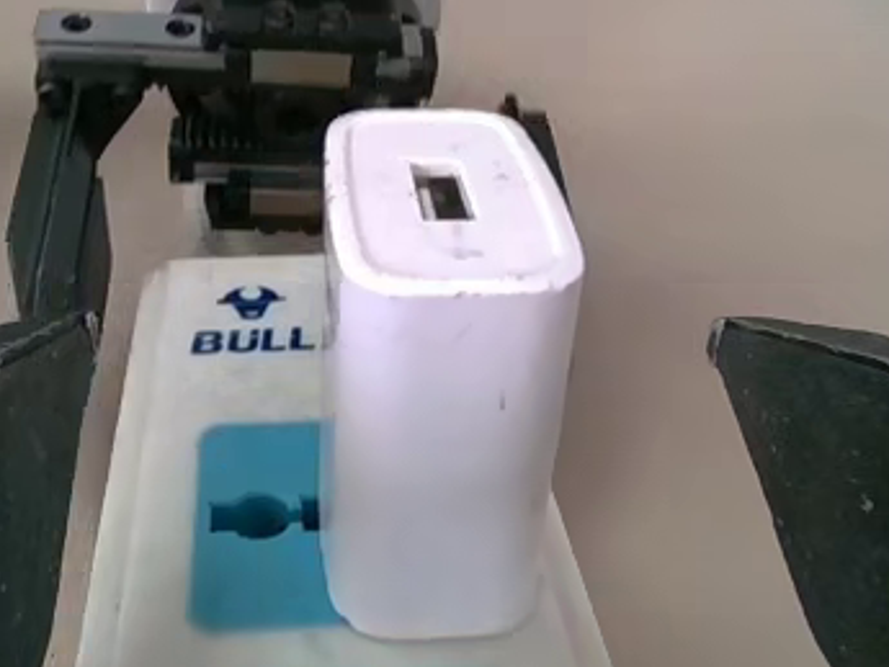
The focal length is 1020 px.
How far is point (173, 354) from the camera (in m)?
0.16
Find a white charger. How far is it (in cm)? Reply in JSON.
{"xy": [457, 266], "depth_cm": 10.4}
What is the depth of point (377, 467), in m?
0.11
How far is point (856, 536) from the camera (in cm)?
8.0
